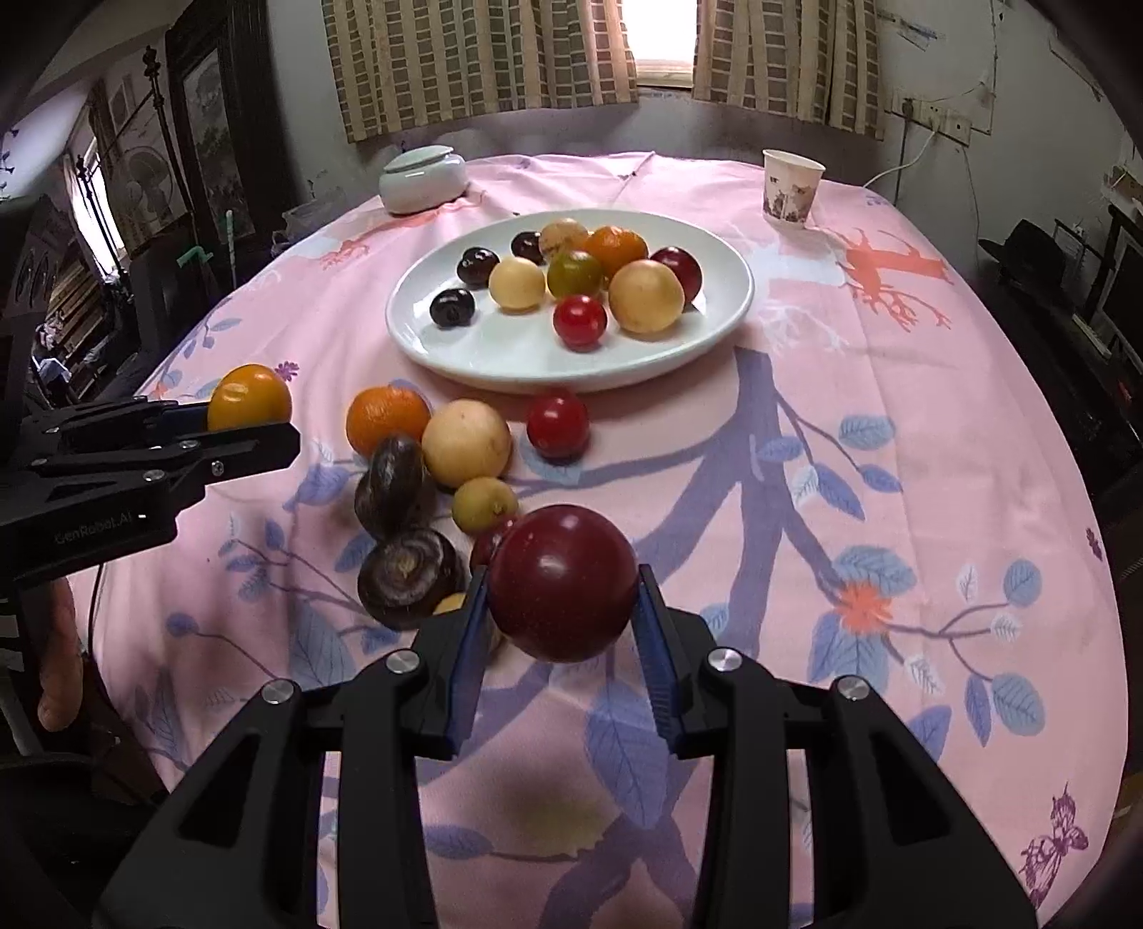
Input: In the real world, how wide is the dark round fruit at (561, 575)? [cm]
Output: about 3.7 cm
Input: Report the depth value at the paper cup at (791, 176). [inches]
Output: about 13.5 in
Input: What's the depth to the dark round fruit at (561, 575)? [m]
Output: about 0.097 m
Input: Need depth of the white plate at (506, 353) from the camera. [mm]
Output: about 266 mm
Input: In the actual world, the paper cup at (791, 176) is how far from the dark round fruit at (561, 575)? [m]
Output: about 0.477 m
